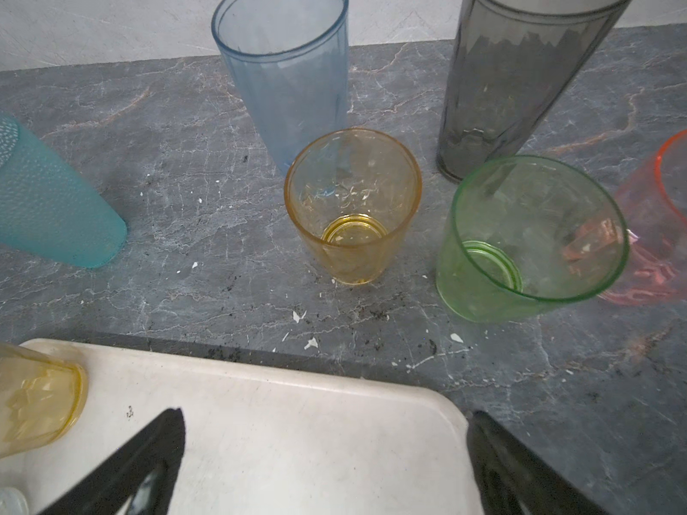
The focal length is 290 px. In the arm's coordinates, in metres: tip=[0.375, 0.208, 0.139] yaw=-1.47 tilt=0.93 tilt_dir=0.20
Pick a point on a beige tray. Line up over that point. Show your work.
Beige tray: at (287, 422)
Spot straight below the gripper: (350, 417)
Offset right in the picture ≈ -0.046 m
Offset up in the picture ≈ -0.003 m
Picture right, in the arm's axes = (cos(yaw), sin(yaw)) = (cos(-1.47), sin(-1.47)) = (0.101, -0.995)
Picture up, in the arm's axes = (-sin(yaw), cos(yaw)) = (0.995, 0.101)
Move = offset right × picture right + offset up × picture up = -0.046 × (0.101, -0.995) + (-0.003) × (0.995, 0.101) = (-0.008, 0.045) m
New position = tip + move = (0.375, 0.208) + (-0.008, 0.045) = (0.367, 0.253) m
Distance to move = √((-0.008)² + 0.045²) = 0.046 m
Lined up already (within 0.02 m)? 0.046 ≥ 0.02, so no
